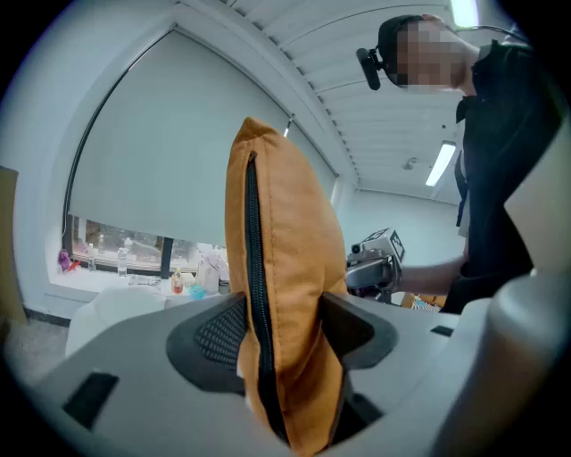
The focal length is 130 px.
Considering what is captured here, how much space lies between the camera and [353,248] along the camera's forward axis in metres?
0.27

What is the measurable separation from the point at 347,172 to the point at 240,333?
3.38m

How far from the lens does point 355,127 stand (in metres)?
1.76

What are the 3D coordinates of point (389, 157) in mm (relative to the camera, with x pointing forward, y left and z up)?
(2073, -1987, 1377)

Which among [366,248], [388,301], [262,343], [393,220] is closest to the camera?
[262,343]

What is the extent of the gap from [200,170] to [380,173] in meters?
3.46

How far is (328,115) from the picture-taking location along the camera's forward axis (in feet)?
5.53

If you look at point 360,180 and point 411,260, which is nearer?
point 411,260

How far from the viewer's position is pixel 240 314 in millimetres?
73

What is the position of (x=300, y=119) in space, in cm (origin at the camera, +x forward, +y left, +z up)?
(159.2, -18.4, 153.9)

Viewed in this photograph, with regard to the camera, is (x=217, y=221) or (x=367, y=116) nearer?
(x=217, y=221)

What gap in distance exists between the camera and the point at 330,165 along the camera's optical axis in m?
2.59

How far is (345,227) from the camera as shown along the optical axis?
338.1 centimetres

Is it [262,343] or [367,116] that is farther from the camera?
[367,116]

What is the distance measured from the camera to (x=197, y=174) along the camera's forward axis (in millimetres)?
950

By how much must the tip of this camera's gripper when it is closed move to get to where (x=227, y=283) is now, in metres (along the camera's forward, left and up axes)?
(1.008, 0.545, -0.448)

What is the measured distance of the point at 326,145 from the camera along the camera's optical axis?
6.806 feet

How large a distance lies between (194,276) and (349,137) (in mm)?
3062

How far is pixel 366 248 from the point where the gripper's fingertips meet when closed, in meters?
0.21

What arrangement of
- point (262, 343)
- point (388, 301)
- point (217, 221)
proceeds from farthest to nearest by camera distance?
point (217, 221)
point (388, 301)
point (262, 343)

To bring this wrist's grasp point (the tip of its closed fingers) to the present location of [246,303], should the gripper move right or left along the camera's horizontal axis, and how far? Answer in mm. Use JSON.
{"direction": "left", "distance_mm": 33}

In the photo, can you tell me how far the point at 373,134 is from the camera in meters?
1.75

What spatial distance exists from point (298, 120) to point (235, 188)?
2159 mm

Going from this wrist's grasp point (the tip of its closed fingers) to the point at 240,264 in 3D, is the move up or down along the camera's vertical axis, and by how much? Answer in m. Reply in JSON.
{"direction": "up", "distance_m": 0.031}

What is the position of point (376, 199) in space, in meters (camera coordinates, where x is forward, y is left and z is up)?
(3.162, -2.386, 0.766)

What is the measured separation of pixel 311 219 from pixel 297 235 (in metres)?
0.02

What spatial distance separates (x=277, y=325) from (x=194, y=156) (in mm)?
1286
